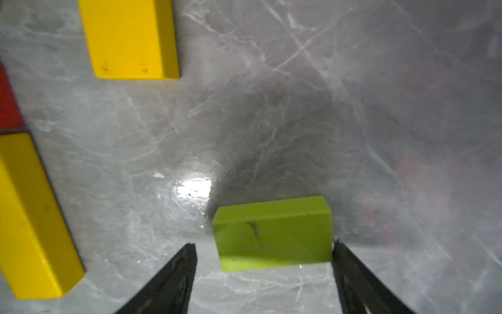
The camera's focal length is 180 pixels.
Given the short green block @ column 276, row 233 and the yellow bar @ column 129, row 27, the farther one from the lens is the short green block.
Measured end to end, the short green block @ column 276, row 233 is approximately 0.06 m.
